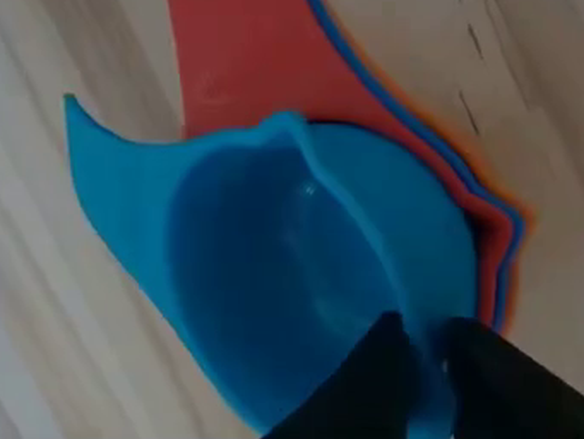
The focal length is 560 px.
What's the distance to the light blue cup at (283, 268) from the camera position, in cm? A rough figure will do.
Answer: 14 cm
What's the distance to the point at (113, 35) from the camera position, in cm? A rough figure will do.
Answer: 21 cm
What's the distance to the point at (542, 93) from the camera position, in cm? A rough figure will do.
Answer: 15 cm
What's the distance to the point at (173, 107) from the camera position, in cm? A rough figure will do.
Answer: 20 cm
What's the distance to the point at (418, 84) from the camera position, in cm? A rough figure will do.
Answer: 17 cm
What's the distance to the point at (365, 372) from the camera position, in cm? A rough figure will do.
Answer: 8 cm
